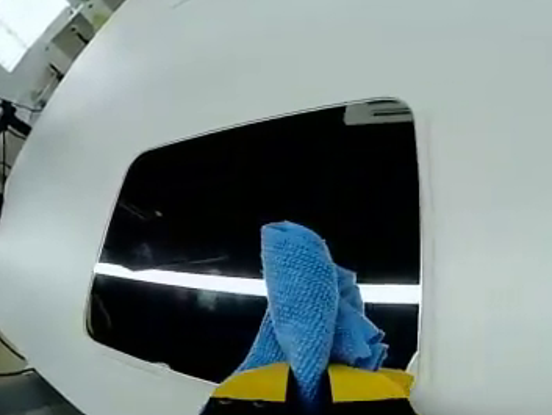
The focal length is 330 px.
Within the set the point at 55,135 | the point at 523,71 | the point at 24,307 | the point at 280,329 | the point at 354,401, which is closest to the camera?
the point at 354,401

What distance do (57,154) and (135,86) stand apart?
184mm

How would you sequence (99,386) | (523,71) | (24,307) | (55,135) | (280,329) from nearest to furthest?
1. (280,329)
2. (523,71)
3. (99,386)
4. (24,307)
5. (55,135)

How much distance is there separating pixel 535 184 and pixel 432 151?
5.7 cm

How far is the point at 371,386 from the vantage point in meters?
0.083

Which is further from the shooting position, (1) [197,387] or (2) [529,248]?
(1) [197,387]

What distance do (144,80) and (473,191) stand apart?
38.1 cm

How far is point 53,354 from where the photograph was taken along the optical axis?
0.227 meters

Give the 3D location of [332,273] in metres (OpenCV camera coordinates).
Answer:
(0.020, 0.024, 0.116)

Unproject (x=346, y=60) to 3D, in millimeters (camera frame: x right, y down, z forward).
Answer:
(50, -107, 217)

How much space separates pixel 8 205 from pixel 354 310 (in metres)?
0.674

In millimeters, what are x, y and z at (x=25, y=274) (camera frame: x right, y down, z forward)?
(-314, 80, 317)

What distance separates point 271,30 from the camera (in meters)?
0.286

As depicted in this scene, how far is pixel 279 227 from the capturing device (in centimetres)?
13.1

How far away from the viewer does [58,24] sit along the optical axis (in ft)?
12.107

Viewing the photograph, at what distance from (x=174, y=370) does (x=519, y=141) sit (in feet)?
0.732

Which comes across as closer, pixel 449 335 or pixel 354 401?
pixel 354 401

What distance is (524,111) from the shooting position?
0.451ft

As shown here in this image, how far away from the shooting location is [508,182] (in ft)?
0.422

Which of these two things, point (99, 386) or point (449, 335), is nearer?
point (449, 335)

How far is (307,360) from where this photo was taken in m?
0.096

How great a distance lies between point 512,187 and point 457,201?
0.030 m

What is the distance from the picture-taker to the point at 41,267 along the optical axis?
30.1cm
